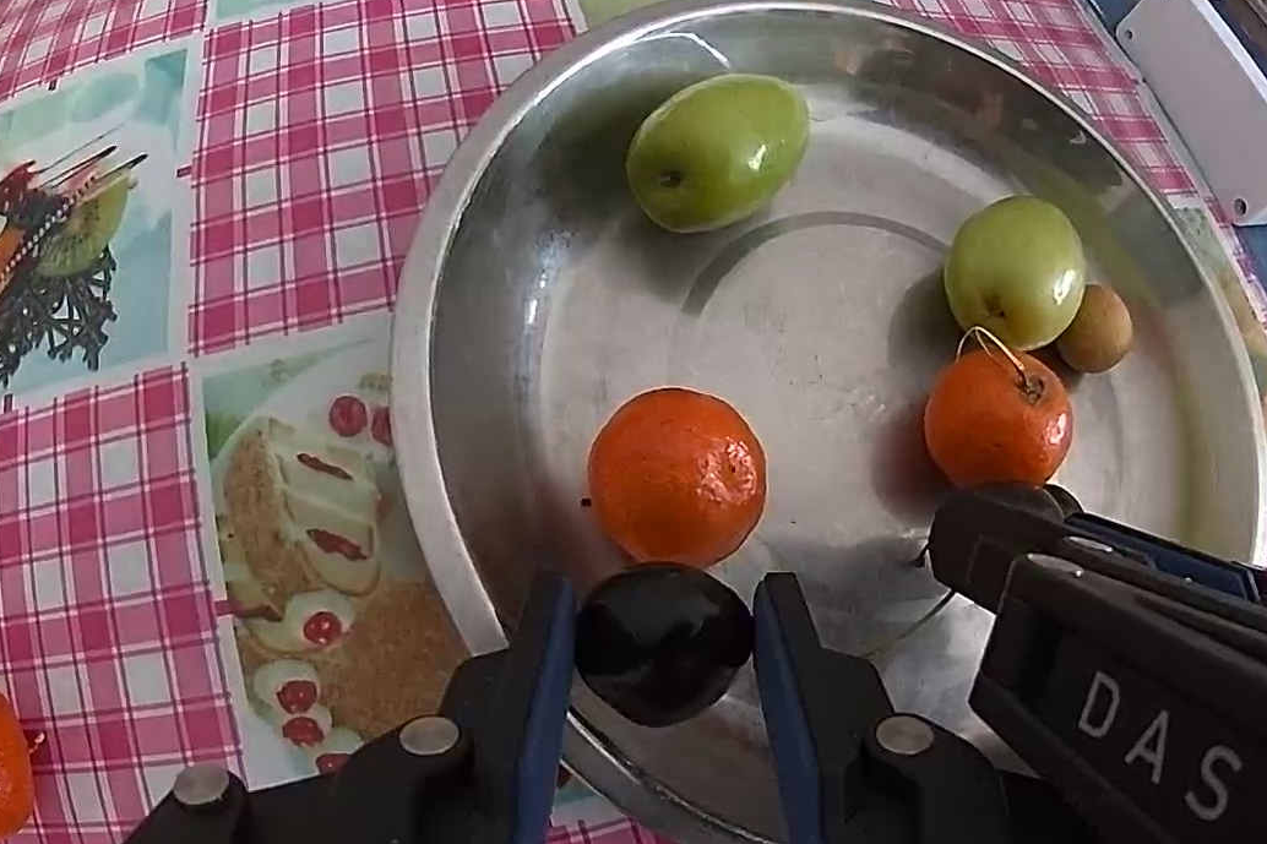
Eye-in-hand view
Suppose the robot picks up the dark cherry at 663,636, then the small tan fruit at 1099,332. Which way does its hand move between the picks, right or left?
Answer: right
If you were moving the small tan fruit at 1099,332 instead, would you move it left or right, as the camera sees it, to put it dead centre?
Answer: left
